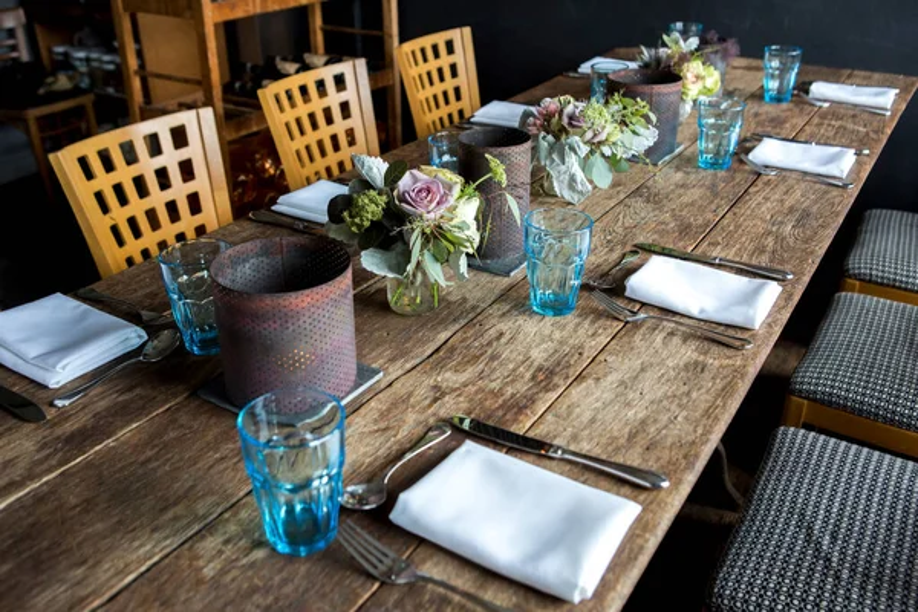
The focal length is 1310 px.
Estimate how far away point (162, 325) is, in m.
1.415
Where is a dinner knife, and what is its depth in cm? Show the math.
Position in the image: (559, 452)
Edge pixels: (450, 419), (667, 485)
Apparent span = sqrt((667 - 450)^2 + (485 - 419)^2) = 227 px
Actual span ≈ 20.9 cm
Depth = focal length * actual span / apparent span = 1310 * 20.9 / 227 = 120.6 cm
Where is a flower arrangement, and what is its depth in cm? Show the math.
Position in the image: (412, 222)
Edge pixels: (328, 214), (517, 218)
Apparent span = sqrt((517 - 328)^2 + (218 - 214)^2) = 189 px
Actual span ≈ 19.6 cm
Depth = focal length * actual span / apparent span = 1310 * 19.6 / 189 = 135.9 cm
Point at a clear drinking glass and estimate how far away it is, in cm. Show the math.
Position in the image: (296, 465)
Edge pixels: (288, 387), (303, 556)
Apparent span = sqrt((303 - 288)^2 + (556 - 387)^2) = 170 px
Actual span ≈ 14.1 cm
Depth = focal length * actual span / apparent span = 1310 * 14.1 / 170 = 108.7 cm
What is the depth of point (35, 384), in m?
1.316
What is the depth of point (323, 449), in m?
1.081
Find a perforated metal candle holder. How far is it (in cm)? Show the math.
Position in the image: (285, 315)
Edge pixels: (282, 237), (288, 384)
Apparent span = sqrt((288 - 282)^2 + (384 - 237)^2) = 147 px
Actual span ≈ 13.8 cm
Depth = focal length * actual span / apparent span = 1310 * 13.8 / 147 = 123.0 cm
